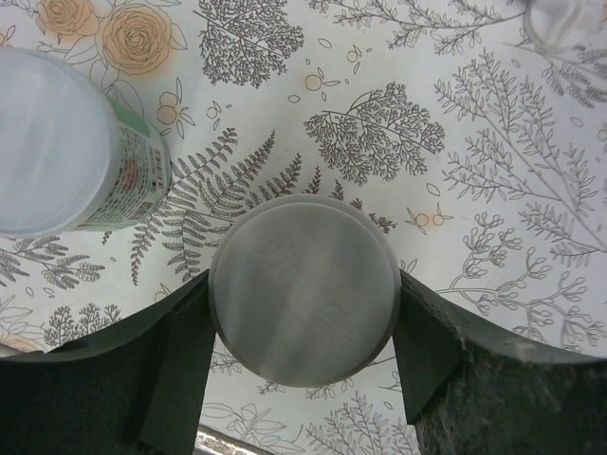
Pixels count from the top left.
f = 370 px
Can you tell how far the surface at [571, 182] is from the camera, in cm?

Roughly 20.5 cm.

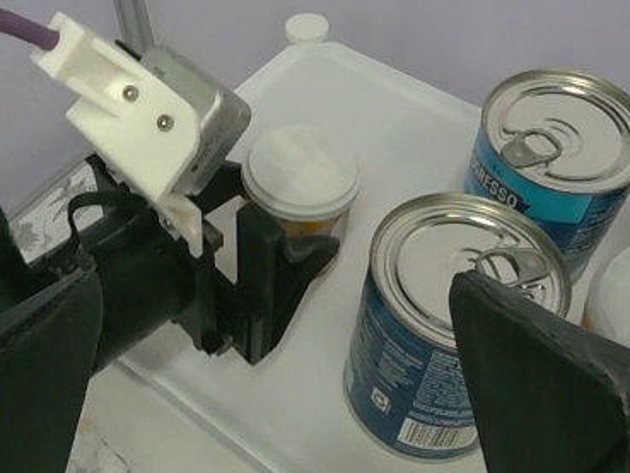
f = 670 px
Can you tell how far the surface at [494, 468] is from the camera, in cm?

Roughly 12.3 cm.

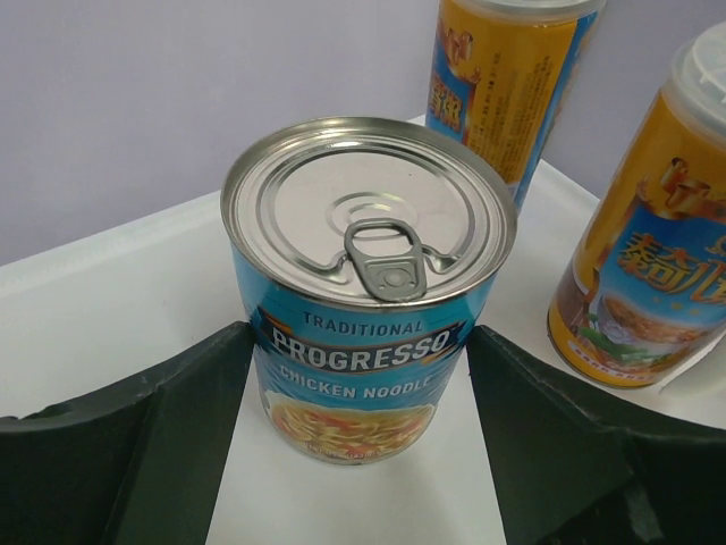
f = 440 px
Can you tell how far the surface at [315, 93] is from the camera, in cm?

Roughly 44.2 cm.

